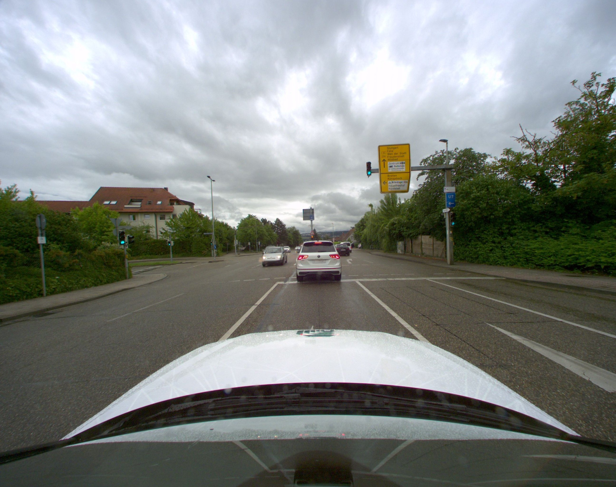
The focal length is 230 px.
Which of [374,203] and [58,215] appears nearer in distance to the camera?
[58,215]

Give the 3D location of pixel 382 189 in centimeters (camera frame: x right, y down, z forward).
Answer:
(437, -322, 1439)

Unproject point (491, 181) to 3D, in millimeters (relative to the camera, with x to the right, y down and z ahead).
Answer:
(9474, -3151, 12168)

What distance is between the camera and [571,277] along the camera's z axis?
8.68 m

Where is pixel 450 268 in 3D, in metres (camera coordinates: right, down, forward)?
(7.88, 1.48, 13.14)

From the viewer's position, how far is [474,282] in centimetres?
830

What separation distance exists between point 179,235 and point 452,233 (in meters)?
39.2

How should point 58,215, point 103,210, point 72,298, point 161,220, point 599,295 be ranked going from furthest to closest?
point 161,220 → point 103,210 → point 58,215 → point 72,298 → point 599,295

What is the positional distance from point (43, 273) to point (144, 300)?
17.1 ft

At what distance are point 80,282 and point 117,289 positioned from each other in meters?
1.94

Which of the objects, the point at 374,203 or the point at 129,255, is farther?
the point at 374,203

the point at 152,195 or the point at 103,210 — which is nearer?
the point at 103,210

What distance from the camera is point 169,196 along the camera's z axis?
4840cm

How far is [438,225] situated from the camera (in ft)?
54.8

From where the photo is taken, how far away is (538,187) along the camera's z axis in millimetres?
12500

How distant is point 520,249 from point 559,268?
1750 mm

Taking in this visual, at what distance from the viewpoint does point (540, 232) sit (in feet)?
39.4

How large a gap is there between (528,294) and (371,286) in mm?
4220

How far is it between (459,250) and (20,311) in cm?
1916

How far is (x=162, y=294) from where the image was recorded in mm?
8436

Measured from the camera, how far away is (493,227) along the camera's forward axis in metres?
13.1

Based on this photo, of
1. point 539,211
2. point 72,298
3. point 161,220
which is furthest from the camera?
point 161,220

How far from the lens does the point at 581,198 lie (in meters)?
10.4
